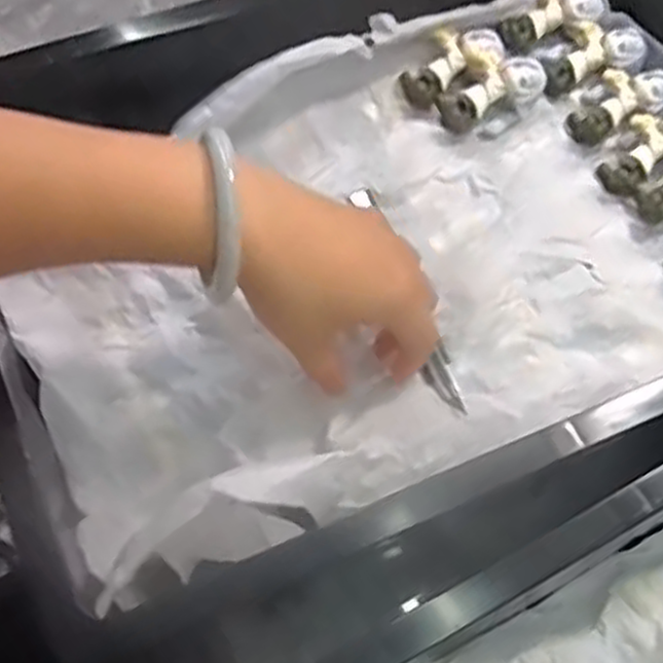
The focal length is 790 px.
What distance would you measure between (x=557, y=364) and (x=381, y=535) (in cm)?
16.1

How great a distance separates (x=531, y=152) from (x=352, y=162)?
0.352ft

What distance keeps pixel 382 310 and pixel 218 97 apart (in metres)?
0.151

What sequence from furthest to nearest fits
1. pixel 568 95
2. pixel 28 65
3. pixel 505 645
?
1. pixel 568 95
2. pixel 28 65
3. pixel 505 645

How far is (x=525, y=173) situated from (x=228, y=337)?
20.1cm

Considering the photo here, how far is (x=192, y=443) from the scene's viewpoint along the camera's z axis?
0.386 metres

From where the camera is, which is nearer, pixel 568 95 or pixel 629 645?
pixel 629 645

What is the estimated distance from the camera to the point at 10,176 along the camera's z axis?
0.968 ft

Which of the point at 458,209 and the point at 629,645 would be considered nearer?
the point at 629,645

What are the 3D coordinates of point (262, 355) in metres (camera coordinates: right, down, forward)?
(-0.035, 0.014, 0.418)

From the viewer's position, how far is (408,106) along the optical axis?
51.1cm

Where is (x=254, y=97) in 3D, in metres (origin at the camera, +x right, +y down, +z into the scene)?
(-0.040, -0.119, 0.446)

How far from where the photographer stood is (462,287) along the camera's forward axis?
43.6 cm

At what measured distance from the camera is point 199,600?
0.990ft

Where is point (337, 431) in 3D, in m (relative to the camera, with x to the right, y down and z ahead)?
(0.003, 0.049, 0.378)

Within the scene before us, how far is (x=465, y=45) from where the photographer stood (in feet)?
1.672

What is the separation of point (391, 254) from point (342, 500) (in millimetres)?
108

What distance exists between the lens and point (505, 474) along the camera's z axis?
330mm

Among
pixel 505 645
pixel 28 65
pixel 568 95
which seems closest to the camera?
pixel 505 645

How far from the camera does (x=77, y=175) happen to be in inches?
11.85

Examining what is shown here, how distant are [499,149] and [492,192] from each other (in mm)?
37

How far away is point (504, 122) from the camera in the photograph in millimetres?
502
